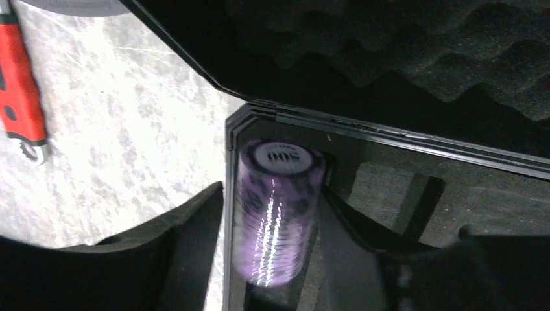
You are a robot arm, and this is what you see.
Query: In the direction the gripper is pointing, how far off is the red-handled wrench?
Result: 9.2 centimeters
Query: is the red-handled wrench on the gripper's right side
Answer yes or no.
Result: No
